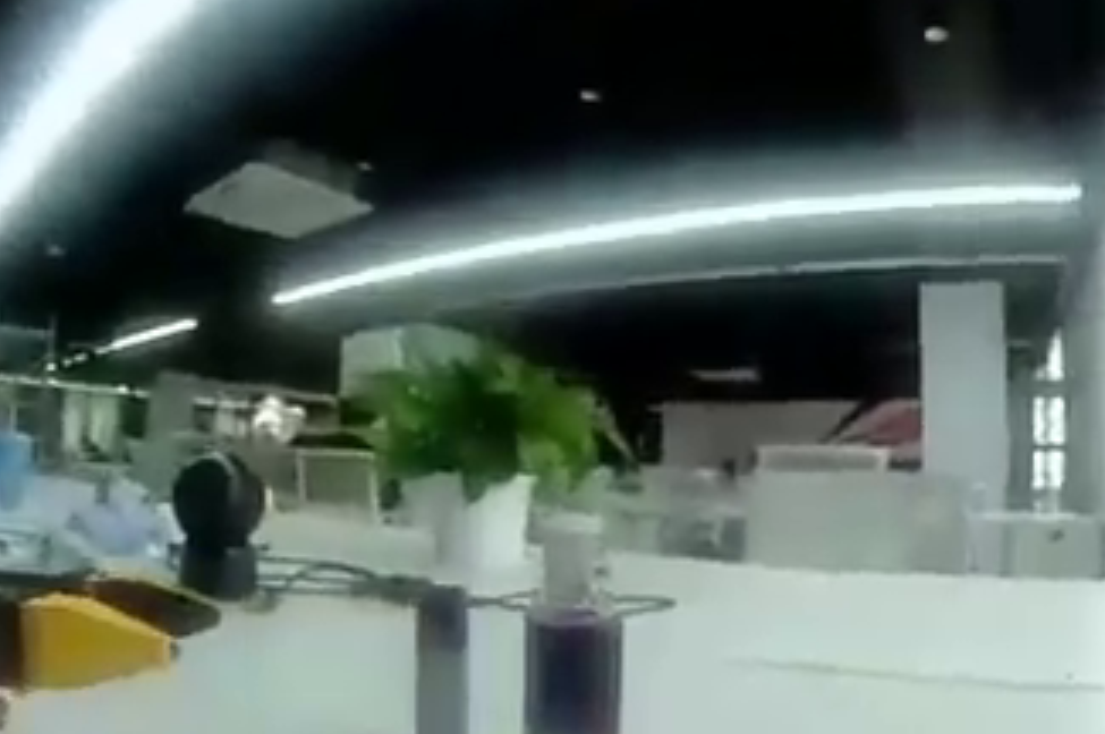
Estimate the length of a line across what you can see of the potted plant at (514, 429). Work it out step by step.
Actual span ≈ 28.7 cm
Opposite edges: (405, 494), (584, 388)
Apparent span = √((584 - 405)² + (494 - 388)²) = 208 px
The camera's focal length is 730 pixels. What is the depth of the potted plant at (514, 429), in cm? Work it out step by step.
Depth = focal length × actual span / apparent span = 730 × 28.7 / 208 = 100.7 cm
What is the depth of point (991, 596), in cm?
72.3
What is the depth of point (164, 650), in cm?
17.2
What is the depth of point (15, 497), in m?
1.064
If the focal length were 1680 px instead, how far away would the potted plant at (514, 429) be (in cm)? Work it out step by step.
Depth = focal length × actual span / apparent span = 1680 × 28.7 / 208 = 231.8 cm
